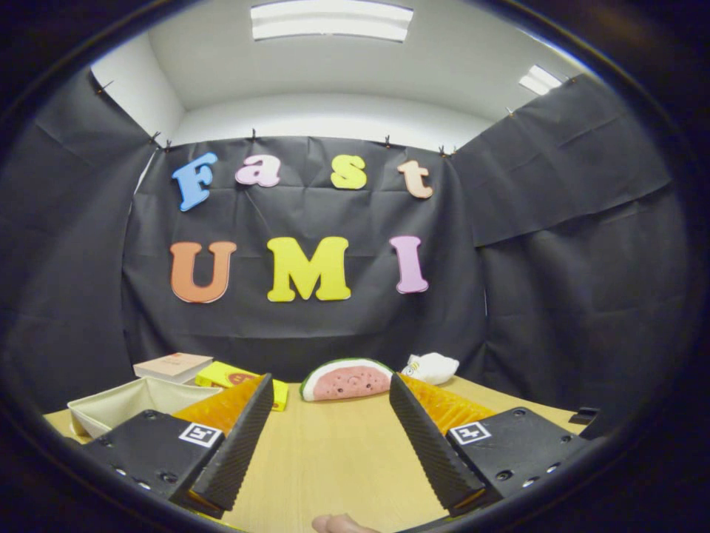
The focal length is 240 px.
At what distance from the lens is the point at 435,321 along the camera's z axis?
1.074 m

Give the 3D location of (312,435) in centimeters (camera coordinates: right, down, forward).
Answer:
(-8.6, 43.1, 39.2)

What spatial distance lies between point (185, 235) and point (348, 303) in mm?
896

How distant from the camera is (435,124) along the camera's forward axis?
1.605m

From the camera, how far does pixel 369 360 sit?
2.283 feet

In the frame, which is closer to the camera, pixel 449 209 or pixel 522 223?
pixel 522 223

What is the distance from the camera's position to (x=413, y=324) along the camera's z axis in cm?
106.5

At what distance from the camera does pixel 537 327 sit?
0.753 meters

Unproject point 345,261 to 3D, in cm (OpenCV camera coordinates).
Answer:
(-4.1, -2.5, 108.1)

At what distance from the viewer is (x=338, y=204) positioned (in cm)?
115.0

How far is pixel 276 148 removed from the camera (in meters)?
1.177

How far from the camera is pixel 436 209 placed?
4.065ft

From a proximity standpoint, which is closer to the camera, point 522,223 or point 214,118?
point 522,223

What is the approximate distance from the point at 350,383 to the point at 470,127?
2.482 m

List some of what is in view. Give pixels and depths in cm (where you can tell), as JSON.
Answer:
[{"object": "plush watermelon slice", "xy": [346, 382], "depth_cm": 62.1}, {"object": "small white soft toy", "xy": [430, 368], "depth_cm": 66.5}, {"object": "yellow packet", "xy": [224, 375], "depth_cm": 55.5}, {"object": "flat closed carton", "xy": [172, 366], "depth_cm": 50.4}, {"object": "beige fabric storage box", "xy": [113, 407]}]

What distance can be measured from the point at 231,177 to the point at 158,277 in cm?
71.2

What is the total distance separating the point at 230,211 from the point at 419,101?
210.2 centimetres

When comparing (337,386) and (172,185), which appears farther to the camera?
(172,185)
